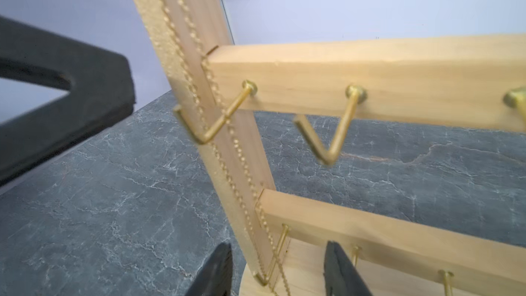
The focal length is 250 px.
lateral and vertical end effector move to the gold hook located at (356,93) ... 2.4 cm right, 6.0 cm up
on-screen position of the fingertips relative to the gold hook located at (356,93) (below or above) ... below
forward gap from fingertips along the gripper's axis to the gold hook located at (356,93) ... 1.0 cm
